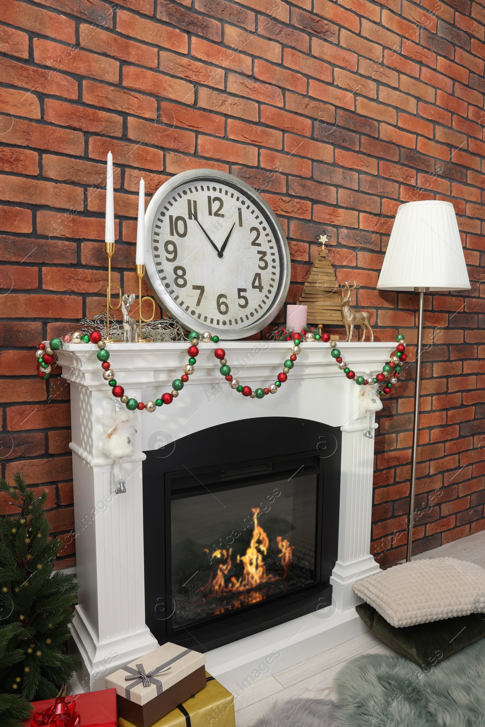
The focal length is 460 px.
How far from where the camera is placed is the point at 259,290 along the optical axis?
166cm

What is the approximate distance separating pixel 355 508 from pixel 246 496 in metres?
0.51

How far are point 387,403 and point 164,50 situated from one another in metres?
1.75

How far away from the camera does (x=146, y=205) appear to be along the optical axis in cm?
151

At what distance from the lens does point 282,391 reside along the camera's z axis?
1.62 metres

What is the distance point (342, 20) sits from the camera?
1950mm

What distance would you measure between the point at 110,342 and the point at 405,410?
5.46 ft

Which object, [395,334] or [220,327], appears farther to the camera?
[395,334]

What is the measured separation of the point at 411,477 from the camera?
2.18 metres

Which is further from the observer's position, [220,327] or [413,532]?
[413,532]

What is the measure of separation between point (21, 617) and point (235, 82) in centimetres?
181

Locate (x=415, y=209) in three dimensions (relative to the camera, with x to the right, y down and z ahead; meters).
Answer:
(0.72, -0.64, 1.93)

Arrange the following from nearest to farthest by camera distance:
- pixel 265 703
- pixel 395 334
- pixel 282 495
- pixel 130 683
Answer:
1. pixel 130 683
2. pixel 265 703
3. pixel 282 495
4. pixel 395 334

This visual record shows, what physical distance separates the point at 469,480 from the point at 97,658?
227 cm

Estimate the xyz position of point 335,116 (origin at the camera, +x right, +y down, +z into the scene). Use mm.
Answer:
(396, -1053, 1962)

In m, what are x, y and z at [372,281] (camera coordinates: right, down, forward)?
(0.61, -0.38, 2.15)

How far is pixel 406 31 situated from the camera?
2193 millimetres

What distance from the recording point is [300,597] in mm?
1739

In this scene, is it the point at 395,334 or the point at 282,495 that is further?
the point at 395,334

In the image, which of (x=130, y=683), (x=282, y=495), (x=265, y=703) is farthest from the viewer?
(x=282, y=495)

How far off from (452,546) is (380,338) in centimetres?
132

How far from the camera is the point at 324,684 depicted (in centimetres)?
151

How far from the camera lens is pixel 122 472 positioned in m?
1.30
